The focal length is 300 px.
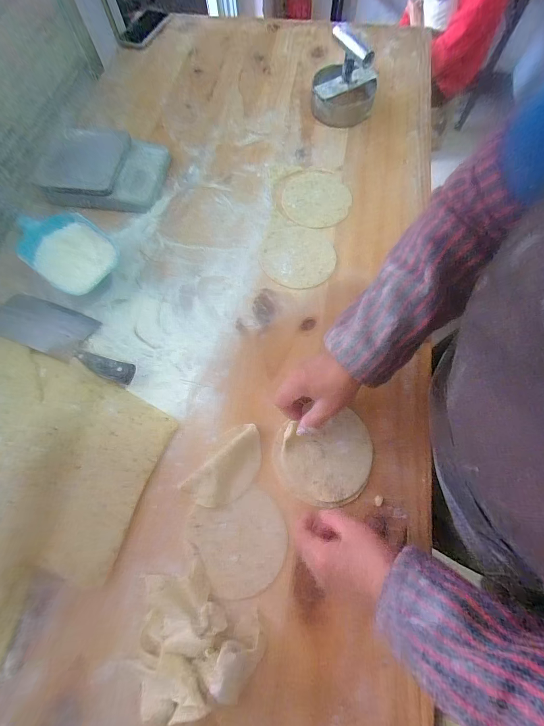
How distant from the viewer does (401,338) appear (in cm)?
32.5

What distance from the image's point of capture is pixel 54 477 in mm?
402

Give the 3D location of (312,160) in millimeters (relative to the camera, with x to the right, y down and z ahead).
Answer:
(84, -415, 609)

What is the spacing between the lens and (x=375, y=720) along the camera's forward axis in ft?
1.08

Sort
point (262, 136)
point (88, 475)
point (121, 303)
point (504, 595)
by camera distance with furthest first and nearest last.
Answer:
point (262, 136) → point (121, 303) → point (88, 475) → point (504, 595)

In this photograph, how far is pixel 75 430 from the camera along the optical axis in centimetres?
42.6

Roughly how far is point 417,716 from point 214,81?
1.14 m

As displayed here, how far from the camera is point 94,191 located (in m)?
0.55

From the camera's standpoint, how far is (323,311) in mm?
491

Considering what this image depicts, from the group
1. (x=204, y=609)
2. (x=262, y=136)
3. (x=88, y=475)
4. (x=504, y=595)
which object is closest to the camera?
(x=504, y=595)

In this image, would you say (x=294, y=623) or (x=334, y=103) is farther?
(x=334, y=103)

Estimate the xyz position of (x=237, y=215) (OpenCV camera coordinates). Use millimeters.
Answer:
(-65, -278, 561)

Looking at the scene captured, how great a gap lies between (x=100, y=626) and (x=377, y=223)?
2.411 ft

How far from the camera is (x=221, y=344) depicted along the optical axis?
479mm

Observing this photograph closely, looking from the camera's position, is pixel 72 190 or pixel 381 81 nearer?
pixel 72 190

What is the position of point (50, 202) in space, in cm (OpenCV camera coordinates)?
(-42.6, -30.8, 57.2)

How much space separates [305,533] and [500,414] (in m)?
0.24

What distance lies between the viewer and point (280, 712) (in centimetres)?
33.2

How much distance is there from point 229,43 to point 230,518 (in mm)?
1041

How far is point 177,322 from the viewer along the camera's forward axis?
496 mm

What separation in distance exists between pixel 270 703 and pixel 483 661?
0.25 m

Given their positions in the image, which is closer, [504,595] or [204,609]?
[504,595]

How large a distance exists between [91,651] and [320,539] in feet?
1.01
